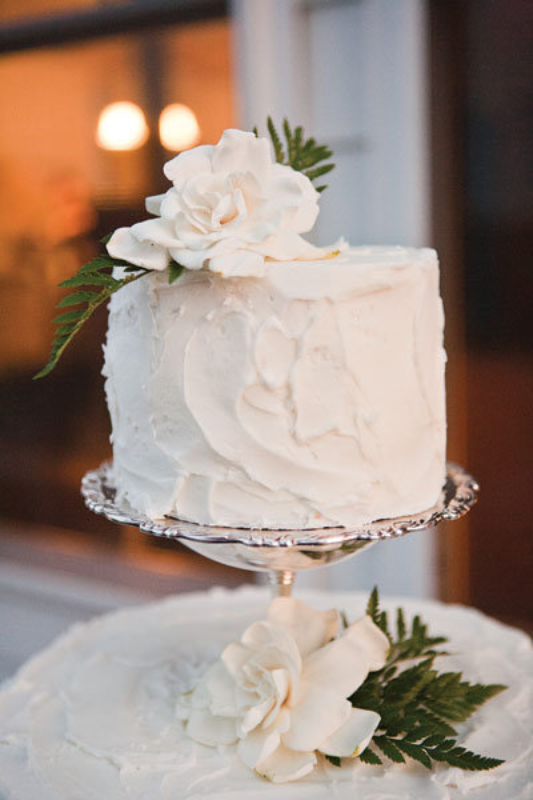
Estimate the distance between the camera and the green fern frond @ column 91, row 299. [metres] Answer: 0.595
I need to know if the top tier cake @ column 269, row 359 is closer than 0.4 m to the camera. Yes or no? Answer: No.
The silver cake stand — depth (metres)? Answer: 0.597
Distance between the top tier cake @ column 269, row 359 and the green fern frond @ column 91, row 299 please
[metres] Answer: 0.083
Give me the depth of the surface at column 320, row 634. [metres] Answer: 0.670
depth from camera for the surface at column 259, row 298
[metres] Answer: 0.610
Length of the straight line joining the surface at column 320, row 634 and the silver cake stand @ column 281, row 543 (metres)? Answer: 0.092
